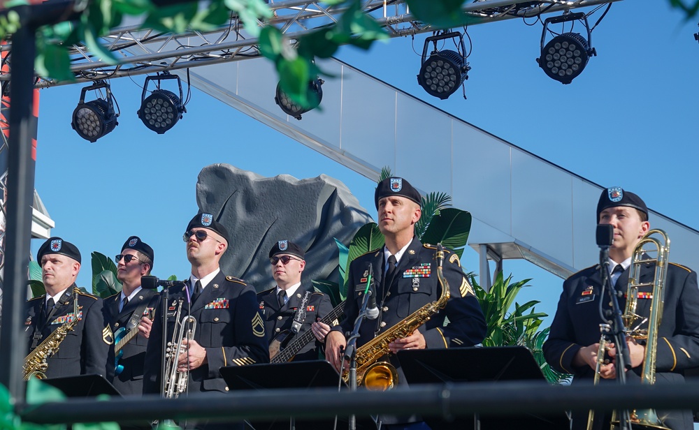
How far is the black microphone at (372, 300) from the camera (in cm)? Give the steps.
Edges: (372, 264), (370, 319)
True size across the view ≈ 31.9 cm
Size in pixels = √((372 - 370)² + (319 - 264)²) = 55 px
Focal length ≈ 830 px
Depth = focal length · true size / size in pixels = 830 · 31.9 / 55 = 481.4 cm
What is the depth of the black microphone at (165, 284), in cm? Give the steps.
Edges: (140, 279), (183, 284)
True size across the view ≈ 27.5 cm
Size in pixels = √((183 - 140)² + (284 - 279)²) = 43 px
Depth = focal length · true size / size in pixels = 830 · 27.5 / 43 = 530.8 cm
